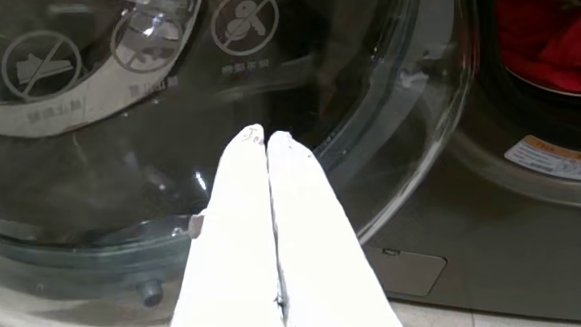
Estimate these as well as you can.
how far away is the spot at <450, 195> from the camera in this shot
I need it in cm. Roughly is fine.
68 cm
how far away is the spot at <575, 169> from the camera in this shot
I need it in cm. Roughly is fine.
67 cm
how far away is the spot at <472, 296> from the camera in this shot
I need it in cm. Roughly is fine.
82 cm
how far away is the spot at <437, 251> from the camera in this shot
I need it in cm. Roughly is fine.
76 cm
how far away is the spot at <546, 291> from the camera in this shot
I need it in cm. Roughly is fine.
80 cm
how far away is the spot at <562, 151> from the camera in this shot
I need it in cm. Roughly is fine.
66 cm
